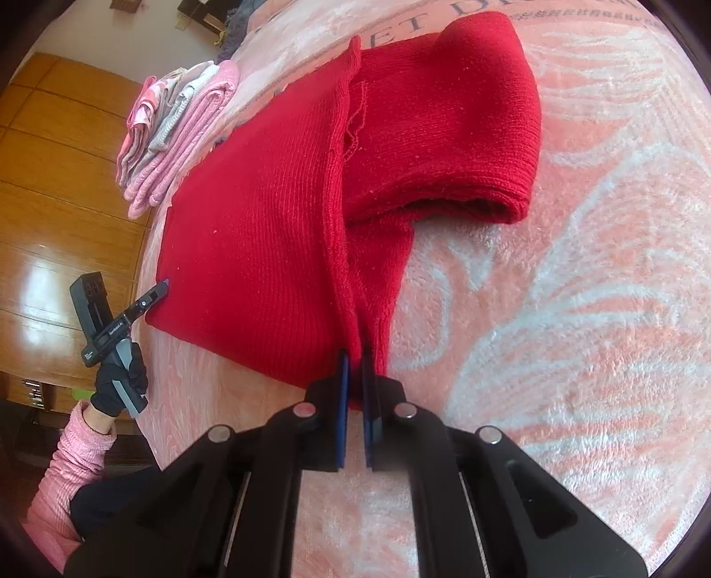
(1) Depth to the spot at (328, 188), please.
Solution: Approximately 12.4 centimetres.
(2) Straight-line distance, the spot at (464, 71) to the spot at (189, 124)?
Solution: Approximately 61.8 centimetres.
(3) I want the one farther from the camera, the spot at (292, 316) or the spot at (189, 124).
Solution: The spot at (189, 124).
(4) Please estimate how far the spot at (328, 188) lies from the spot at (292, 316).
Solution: Approximately 6.5 centimetres.
